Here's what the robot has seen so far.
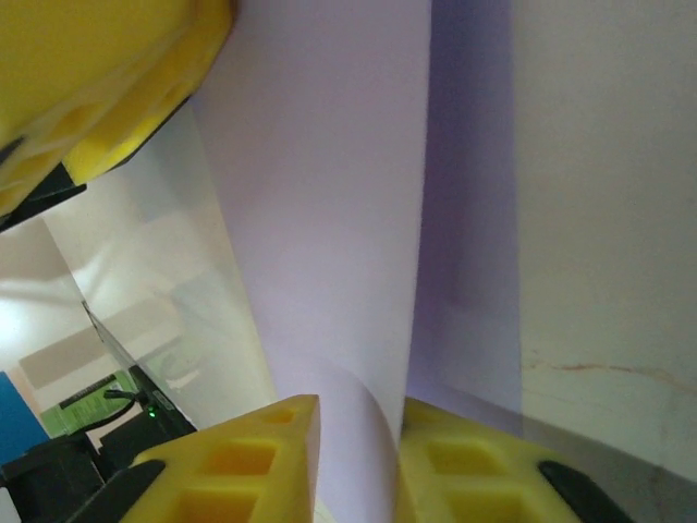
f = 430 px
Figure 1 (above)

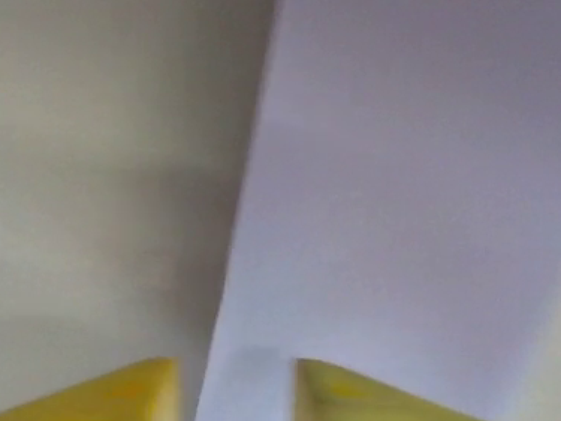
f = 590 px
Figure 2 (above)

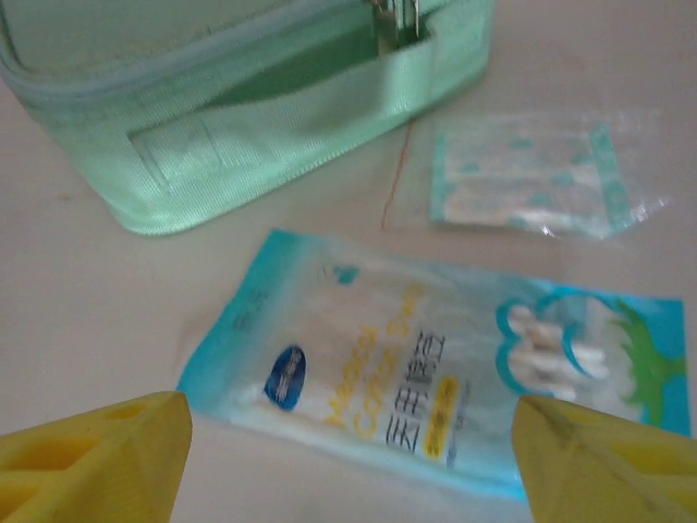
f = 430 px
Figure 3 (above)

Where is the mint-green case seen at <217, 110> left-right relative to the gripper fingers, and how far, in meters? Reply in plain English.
0.057 m to the left, approximately.
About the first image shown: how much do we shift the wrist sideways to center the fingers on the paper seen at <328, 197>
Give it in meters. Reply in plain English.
0.005 m to the left, more or less.
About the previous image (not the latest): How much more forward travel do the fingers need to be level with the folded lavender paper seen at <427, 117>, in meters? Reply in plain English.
That'd be 0.052 m.
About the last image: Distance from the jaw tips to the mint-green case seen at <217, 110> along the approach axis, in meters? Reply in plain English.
0.118 m in the pointing direction.
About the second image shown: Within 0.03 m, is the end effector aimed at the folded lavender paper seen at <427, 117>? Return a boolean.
false
